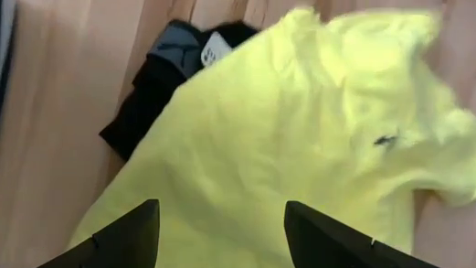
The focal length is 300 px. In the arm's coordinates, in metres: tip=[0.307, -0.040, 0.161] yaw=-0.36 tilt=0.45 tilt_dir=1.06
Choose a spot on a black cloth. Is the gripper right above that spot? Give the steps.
Black cloth: at (160, 77)
Going straight down, the gripper lands at: (201, 208)
Offset right in the image ≈ -0.030 m
Offset up in the image ≈ 0.103 m
Image right, in the arm's axes = (cos(yaw), sin(yaw)) = (cos(-0.36), sin(-0.36)) = (0.936, -0.352)
Image up, in the arm's axes = (-sin(yaw), cos(yaw)) = (0.352, 0.936)
Move = offset right × image right + offset up × image up = -0.030 × (0.936, -0.352) + 0.103 × (0.352, 0.936) = (0.008, 0.107) m
Goal = tip + move = (0.307, -0.040) + (0.008, 0.107) = (0.315, 0.067) m
Length of the move = √(0.008² + 0.107²) = 0.107 m
Lined up (within 0.02 m)? 0.107 ≥ 0.02, so no
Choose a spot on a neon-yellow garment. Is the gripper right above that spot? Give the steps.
Neon-yellow garment: at (318, 122)
Going straight down, the gripper lands at: (201, 208)
Offset right in the image ≈ 0.081 m
Offset up in the image ≈ 0.059 m
Image right, in the arm's axes = (cos(yaw), sin(yaw)) = (cos(-0.36), sin(-0.36)) = (0.936, -0.352)
Image up, in the arm's axes = (-sin(yaw), cos(yaw)) = (0.352, 0.936)
Move = offset right × image right + offset up × image up = 0.081 × (0.936, -0.352) + 0.059 × (0.352, 0.936) = (0.097, 0.027) m
Goal = tip + move = (0.307, -0.040) + (0.097, 0.027) = (0.404, -0.013) m
Length of the move = √(0.097² + 0.027²) = 0.101 m
Lined up (within 0.02 m)? 0.101 ≥ 0.02, so no
